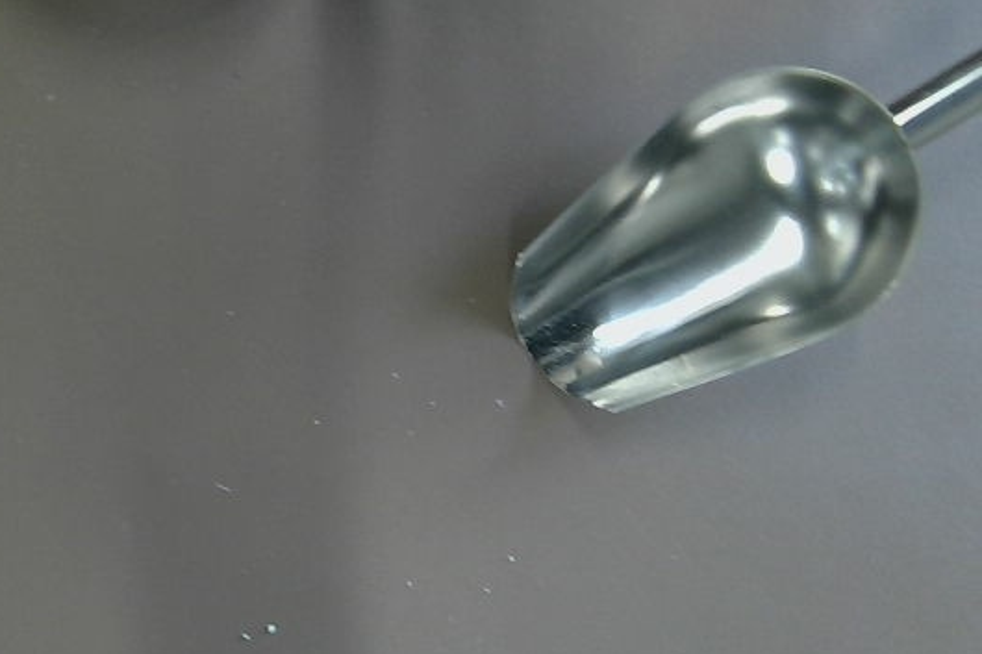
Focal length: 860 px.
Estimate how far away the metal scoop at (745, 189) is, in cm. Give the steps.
Actual span ≈ 9.9 cm
Opposite edges: (686, 108), (843, 323)
Apparent span = √((843 − 686)² + (323 − 108)²) = 266 px
Distance = focal length × actual span / apparent span = 860 × 9.9 / 266 = 32.0 cm
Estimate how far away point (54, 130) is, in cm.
35.3
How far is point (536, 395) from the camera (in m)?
0.347
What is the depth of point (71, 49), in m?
0.353
